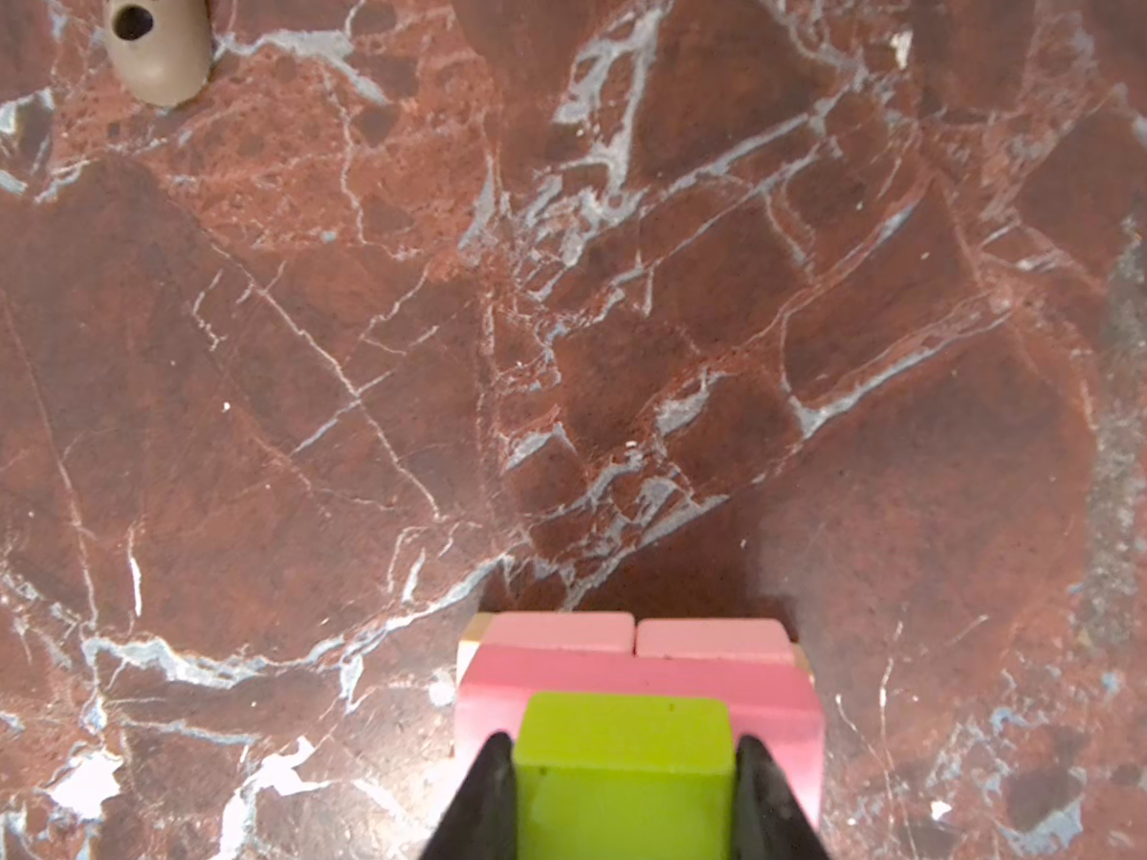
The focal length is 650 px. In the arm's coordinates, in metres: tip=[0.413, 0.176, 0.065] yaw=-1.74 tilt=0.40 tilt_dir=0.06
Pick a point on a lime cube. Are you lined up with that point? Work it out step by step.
Lime cube: pixel (621, 820)
Where the gripper would land: (608, 763)
Offset right in the image ≈ 0.002 m
Offset up in the image ≈ 0.000 m
Image right, in the arm's axes = (cos(yaw), sin(yaw)) = (cos(-1.74), sin(-1.74)) = (-0.168, -0.986)
Image up, in the arm's axes = (-sin(yaw), cos(yaw)) = (0.986, -0.168)
Move = offset right · image right + offset up · image up = 0.002 · (-0.168, -0.986) + 0.000 · (0.986, -0.168) = (0.000, -0.002) m
Goal = tip + move = (0.413, 0.176) + (0.000, -0.002) = (0.413, 0.174) m
Distance to move = √(0.000² + (-0.002)²) = 0.002 m
Lined up (within 0.02 m)? 0.002 < 0.02, so yes
